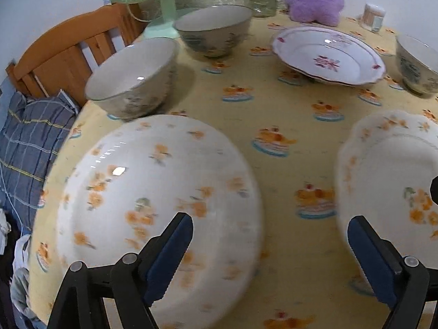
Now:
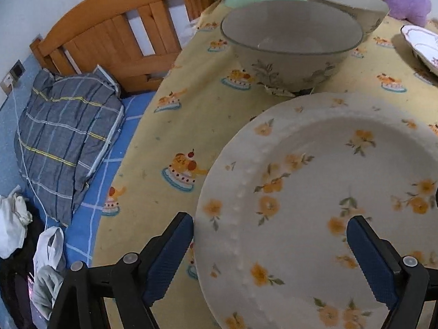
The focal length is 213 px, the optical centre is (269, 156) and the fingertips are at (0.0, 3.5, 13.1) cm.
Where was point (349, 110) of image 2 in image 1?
[153, 130]
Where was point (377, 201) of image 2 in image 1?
[168, 203]
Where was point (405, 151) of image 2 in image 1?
[191, 160]
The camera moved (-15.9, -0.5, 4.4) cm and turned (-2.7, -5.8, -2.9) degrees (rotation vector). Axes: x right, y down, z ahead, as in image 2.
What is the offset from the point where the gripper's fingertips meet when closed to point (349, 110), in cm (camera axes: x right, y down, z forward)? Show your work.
Same point in image 1: (153, 130)
Lens distortion: too large to triangulate
Depth ≈ 15.3 cm
Right of the camera ≈ 6.2 cm
Down from the camera ≈ -3.6 cm
From the fingertips = (right, down, depth) - fingertips = (6.2, -3.6, 15.3) - (0.0, 3.5, 13.1) = (6.2, -7.1, 2.2) cm
Is that point where the fingertips would close? no
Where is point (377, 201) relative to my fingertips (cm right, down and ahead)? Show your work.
Same point in image 1: (168, 203)
Lens distortion: too large to triangulate
Depth ≈ 14.1 cm
Right of the camera ≈ 8.1 cm
Down from the camera ≈ 3.4 cm
From the fingertips = (right, down, depth) - fingertips = (8.1, 3.4, 14.1) - (0.0, 3.5, 13.1) = (8.1, -0.1, 1.0) cm
Is that point where the fingertips would close? no
